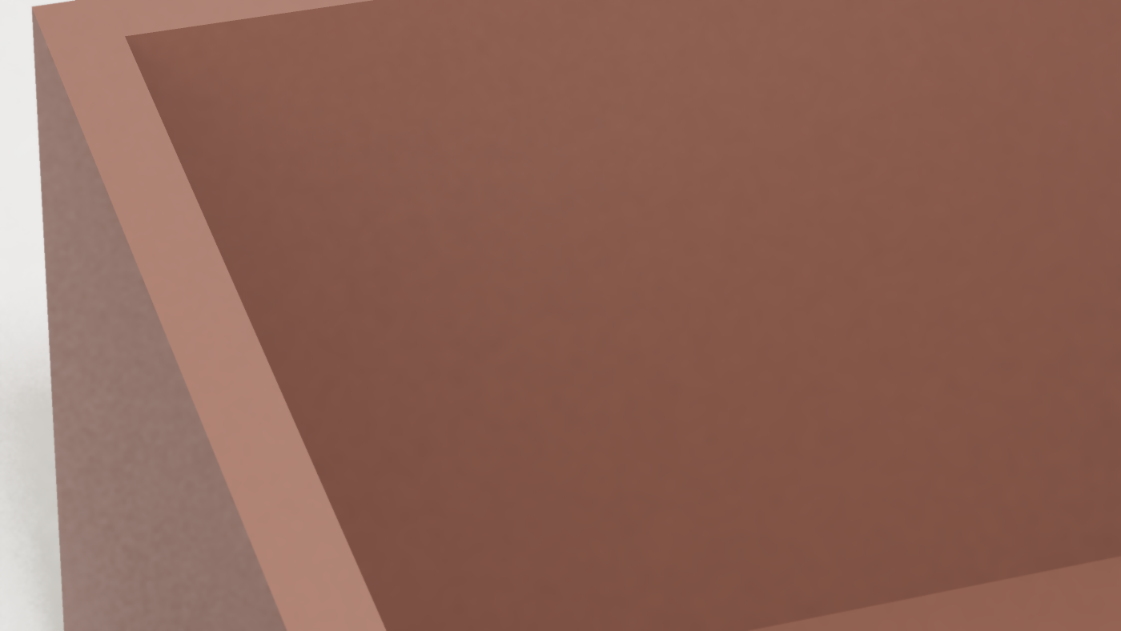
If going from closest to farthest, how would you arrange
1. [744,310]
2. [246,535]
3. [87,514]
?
[246,535] < [87,514] < [744,310]

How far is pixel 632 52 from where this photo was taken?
0.471 meters

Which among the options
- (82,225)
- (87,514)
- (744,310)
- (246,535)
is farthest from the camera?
(744,310)

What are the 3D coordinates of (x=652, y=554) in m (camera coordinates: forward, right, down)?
(0.525, 0.013, 0.033)

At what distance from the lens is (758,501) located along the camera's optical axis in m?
0.525

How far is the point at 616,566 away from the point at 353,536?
41 mm

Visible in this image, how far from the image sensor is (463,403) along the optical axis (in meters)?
0.496

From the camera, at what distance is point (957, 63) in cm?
48.9

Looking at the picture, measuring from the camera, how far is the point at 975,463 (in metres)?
0.535

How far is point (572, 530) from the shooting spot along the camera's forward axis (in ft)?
1.696

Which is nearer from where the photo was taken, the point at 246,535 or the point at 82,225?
the point at 246,535

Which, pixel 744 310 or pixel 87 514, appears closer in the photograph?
pixel 87 514

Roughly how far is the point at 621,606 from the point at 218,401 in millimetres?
148

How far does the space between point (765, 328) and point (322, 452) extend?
0.062 meters

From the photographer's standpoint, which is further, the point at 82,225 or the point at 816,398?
the point at 816,398

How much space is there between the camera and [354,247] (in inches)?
18.70

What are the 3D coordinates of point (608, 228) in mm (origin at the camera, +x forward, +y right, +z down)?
(487, 6, -11)

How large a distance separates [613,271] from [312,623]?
13.6cm

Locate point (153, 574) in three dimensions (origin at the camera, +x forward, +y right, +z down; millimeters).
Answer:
(432, -47, 30)

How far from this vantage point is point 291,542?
37.4cm

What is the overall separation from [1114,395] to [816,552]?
48 mm

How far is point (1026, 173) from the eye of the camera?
50.5cm
